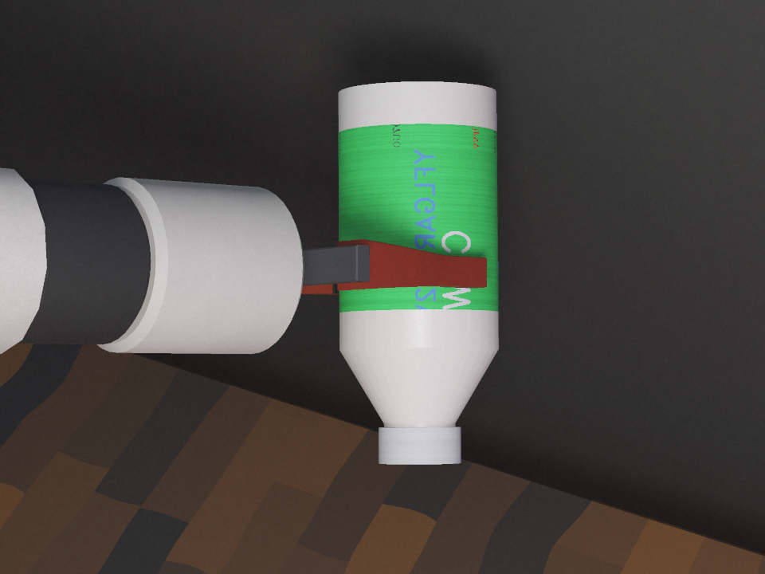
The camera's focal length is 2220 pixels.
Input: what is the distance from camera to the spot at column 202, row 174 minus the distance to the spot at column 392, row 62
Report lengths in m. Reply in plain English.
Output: Along the optical axis, the spot at column 202, row 174 is offset behind the spot at column 392, row 62 by 0.147 m.
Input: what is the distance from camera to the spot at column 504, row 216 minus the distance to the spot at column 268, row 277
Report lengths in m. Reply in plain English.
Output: Along the optical axis, the spot at column 504, row 216 is offset behind the spot at column 268, row 277 by 0.197 m.
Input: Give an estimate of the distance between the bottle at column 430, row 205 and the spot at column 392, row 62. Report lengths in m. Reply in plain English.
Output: In the real scene, the bottle at column 430, row 205 and the spot at column 392, row 62 are separated by 0.118 m, point to point.
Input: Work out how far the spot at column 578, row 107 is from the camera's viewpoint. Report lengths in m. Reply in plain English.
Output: The range from the camera to the spot at column 578, row 107 is 0.844 m.
